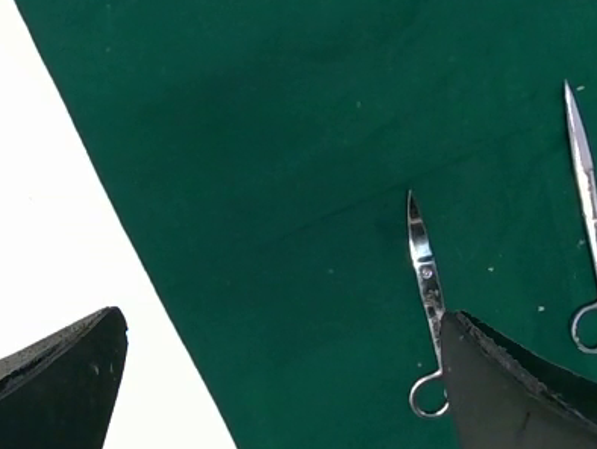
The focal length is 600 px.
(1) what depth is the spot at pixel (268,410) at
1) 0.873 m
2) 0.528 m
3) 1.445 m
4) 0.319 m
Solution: 4)
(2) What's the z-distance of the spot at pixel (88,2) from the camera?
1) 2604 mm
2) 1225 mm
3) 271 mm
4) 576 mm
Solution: 3)
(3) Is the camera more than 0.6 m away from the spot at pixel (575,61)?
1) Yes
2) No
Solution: 2)
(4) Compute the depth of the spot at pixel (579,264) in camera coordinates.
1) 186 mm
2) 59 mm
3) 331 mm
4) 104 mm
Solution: 3)
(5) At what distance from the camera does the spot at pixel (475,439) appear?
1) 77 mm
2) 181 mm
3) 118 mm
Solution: 3)
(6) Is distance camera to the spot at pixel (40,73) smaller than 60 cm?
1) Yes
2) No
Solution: 1)
